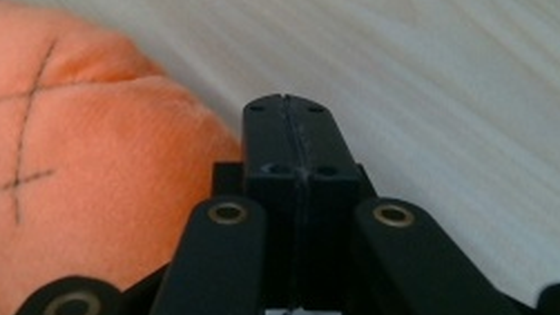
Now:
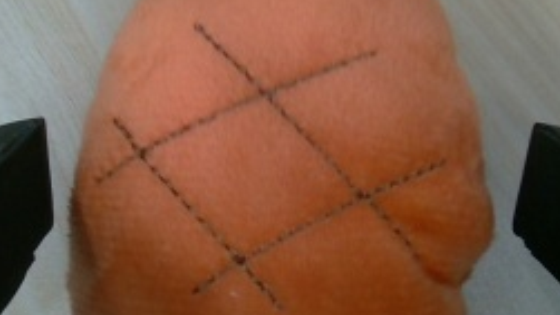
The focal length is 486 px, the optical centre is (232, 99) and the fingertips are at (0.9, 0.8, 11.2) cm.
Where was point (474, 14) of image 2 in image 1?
[232, 0]
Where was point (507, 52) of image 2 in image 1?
[261, 20]
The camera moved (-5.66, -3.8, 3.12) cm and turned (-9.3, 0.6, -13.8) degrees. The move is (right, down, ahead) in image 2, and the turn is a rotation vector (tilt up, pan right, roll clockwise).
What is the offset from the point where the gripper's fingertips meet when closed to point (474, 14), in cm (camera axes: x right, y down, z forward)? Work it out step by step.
In image 1: (232, 0)
Lens distortion: small
Corrected for the turn = (232, 0) rotated by (9.3, -0.6, 13.8) degrees = (261, -82)
Parallax in x = 261 - 474 = -213 px
Pixels from centre = 261 - 232 = 29 px
Depth = (focal length * move right - pixels from centre * move ahead) / parallax = (486 * (-5.66) - 29 * 3.12) / (-213) = (-2750.76 - 90.48) / (-213) = -2841.24 / (-213) = 13.3 cm
Right of the camera = (x - centre x) * depth / focal length = (474 - 232) * 13.3 / 486 = 6.6 cm
Down from the camera = (y - centre y) * depth / focal length = (14 - 99) * 13.3 / 486 = -2.3 cm
Offset = (right, down, depth) - fingertips = (6.6, -2.3, 13.3) - (0.9, 0.8, 11.2) = (5.7, -3.1, 2.1) cm
Between the fingers? no
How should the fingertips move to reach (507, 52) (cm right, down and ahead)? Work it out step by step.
In image 1: (261, 20)
Lens distortion: small
Corrected for the turn = (261, 20) rotated by (9.3, -0.6, 13.8) degrees = (285, -54)
Parallax in x = 285 - 507 = -222 px
Pixels from centre = 285 - 232 = 53 px
Depth = (focal length * move right - pixels from centre * move ahead) / parallax = (486 * (-5.66) - 53 * 3.12) / (-222) = (-2750.76 - 165.36) / (-222) = -2916.12 / (-222) = 13.1 cm
Right of the camera = (x - centre x) * depth / focal length = (507 - 232) * 13.1 / 486 = 7.4 cm
Down from the camera = (y - centre y) * depth / focal length = (52 - 99) * 13.1 / 486 = -1.3 cm
Offset = (right, down, depth) - fingertips = (7.4, -1.3, 13.1) - (0.9, 0.8, 11.2) = (6.5, -2.1, 1.9) cm
Between the fingers? no
